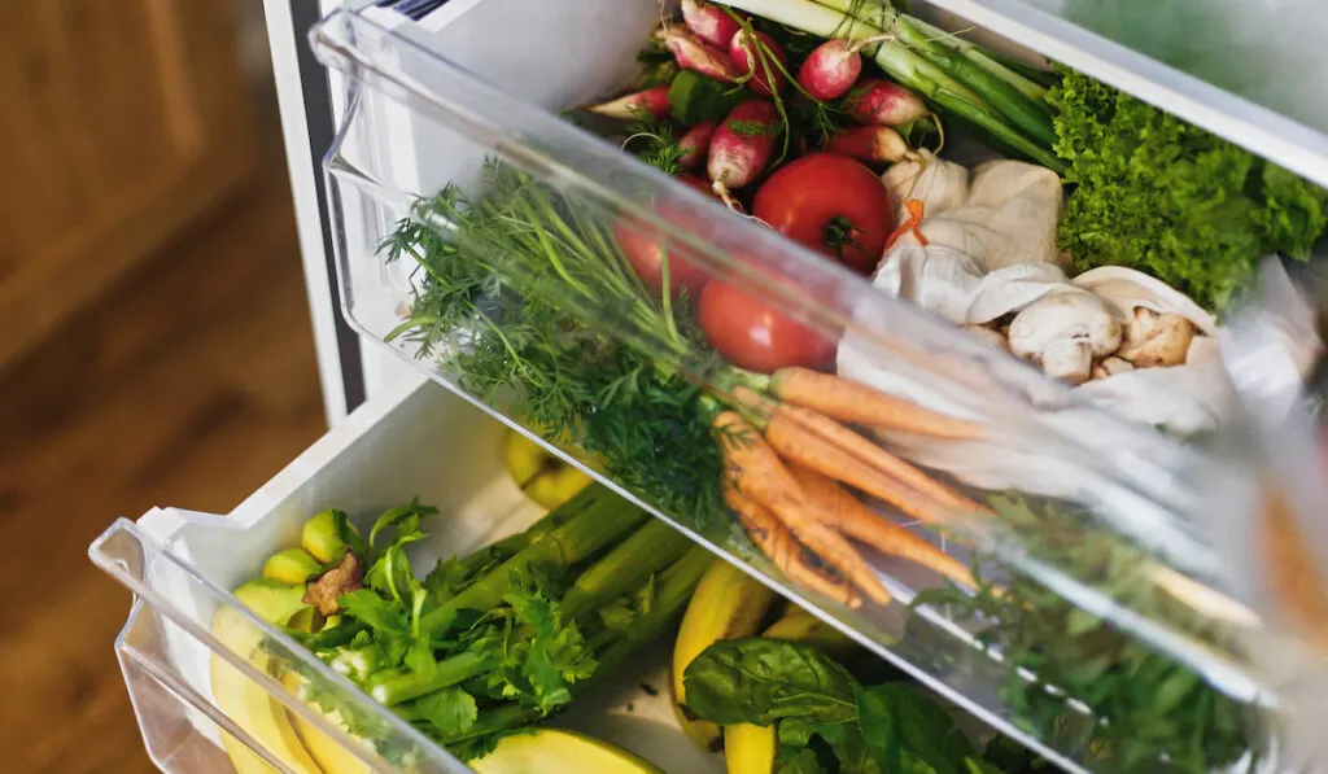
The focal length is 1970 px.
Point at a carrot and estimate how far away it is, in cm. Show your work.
Pixel: (852, 458)
Edge pixels: (733, 394), (988, 511)
Apparent size = sqrt((988 - 733)^2 + (511 - 394)^2) = 281 px
Physical size: about 14.1 cm
Distance from the camera = focal length * physical size / apparent size = 1970 * 14.1 / 281 = 98.9 cm
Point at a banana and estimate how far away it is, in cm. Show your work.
Pixel: (710, 625)
Edge pixels: (682, 730), (735, 567)
Apparent size = sqrt((735 - 682)^2 + (730 - 567)^2) = 171 px
Physical size: about 11.0 cm
Distance from the camera = focal length * physical size / apparent size = 1970 * 11.0 / 171 = 126.7 cm
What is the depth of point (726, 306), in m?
0.99
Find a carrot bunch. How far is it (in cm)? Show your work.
Pixel: (822, 475)
Edge pixels: (724, 397), (974, 584)
Apparent size = sqrt((974 - 724)^2 + (584 - 397)^2) = 312 px
Physical size: about 15.9 cm
Distance from the camera = focal length * physical size / apparent size = 1970 * 15.9 / 312 = 100.4 cm
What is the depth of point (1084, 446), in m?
0.91
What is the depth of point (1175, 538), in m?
0.91
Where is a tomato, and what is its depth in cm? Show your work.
Pixel: (829, 209)
Edge pixels: (767, 180), (889, 234)
Apparent size = sqrt((889 - 767)^2 + (234 - 180)^2) = 133 px
Physical size: about 7.5 cm
Distance from the camera = focal length * physical size / apparent size = 1970 * 7.5 / 133 = 111.1 cm
